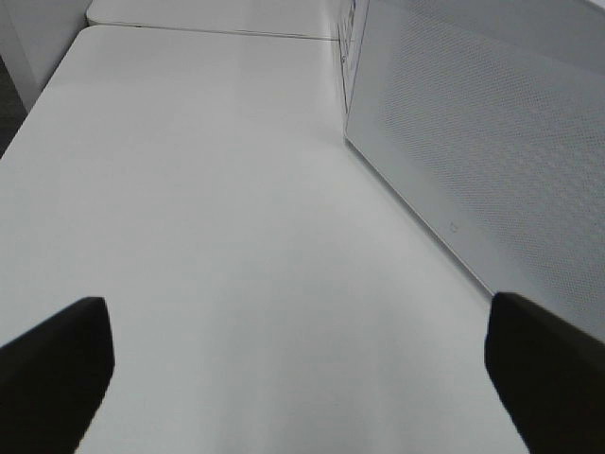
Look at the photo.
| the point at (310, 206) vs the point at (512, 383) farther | point at (310, 206) |
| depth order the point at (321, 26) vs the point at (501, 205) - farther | point at (321, 26) |
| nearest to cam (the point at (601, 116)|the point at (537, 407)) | point at (537, 407) |
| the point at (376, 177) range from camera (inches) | 19.8 |
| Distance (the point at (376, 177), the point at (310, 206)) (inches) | 3.4 |
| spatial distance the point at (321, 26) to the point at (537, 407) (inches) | 27.4 |
